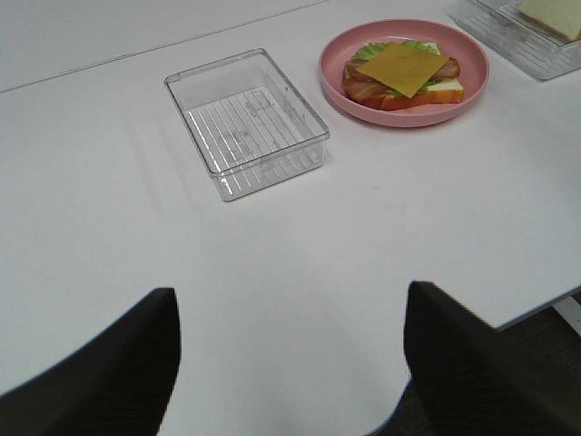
[request] Give your best guess for how wide the tray at 259,136 is. Use centimeters.
[reply] ~13.7 centimeters
[request] Measure the plate at 455,44 to the tray at 259,136, straight line. Use centimeters.
[reply] ~29.5 centimeters
[request] distance from camera to the plate at 455,44, in centimeters?
[reply] ~60.2 centimeters
